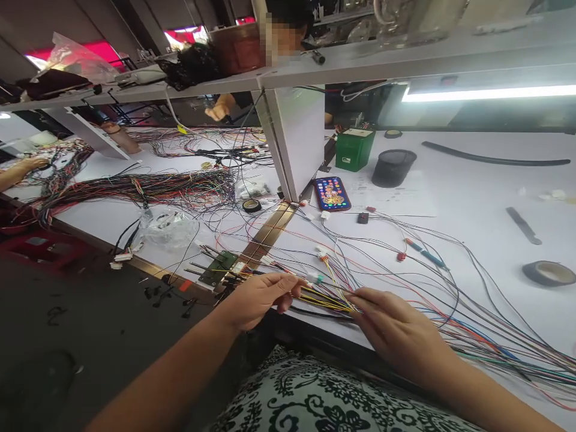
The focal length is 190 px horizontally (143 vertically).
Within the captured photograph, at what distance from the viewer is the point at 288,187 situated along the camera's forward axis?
19.43 inches

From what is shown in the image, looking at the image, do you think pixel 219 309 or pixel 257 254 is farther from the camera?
pixel 257 254

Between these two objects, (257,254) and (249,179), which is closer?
(257,254)

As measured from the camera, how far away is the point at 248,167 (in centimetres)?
69.9

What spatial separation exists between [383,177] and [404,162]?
64 millimetres

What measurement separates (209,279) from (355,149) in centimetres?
58.2

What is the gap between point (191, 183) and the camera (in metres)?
0.65

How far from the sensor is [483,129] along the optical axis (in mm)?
1023

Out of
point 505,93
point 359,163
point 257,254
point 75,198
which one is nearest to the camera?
point 505,93

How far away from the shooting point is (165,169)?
80.3 centimetres

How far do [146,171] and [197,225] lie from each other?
576mm

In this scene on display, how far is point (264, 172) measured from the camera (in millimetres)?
658

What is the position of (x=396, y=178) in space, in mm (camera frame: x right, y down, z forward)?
(289, -133, 516)

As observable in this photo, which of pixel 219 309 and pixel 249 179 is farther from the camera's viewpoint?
pixel 249 179

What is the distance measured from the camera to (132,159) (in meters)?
0.95

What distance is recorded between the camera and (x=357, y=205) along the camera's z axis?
1.659 ft

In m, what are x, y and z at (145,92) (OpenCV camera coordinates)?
(-0.309, -0.357, 0.392)

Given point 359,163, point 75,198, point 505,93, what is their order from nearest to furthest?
1. point 505,93
2. point 359,163
3. point 75,198

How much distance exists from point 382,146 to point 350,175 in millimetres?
218

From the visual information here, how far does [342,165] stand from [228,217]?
1.379 ft

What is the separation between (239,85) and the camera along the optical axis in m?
0.28

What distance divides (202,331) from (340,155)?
2.040 ft

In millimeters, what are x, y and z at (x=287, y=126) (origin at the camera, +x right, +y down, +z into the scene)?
(-1, -218, 342)
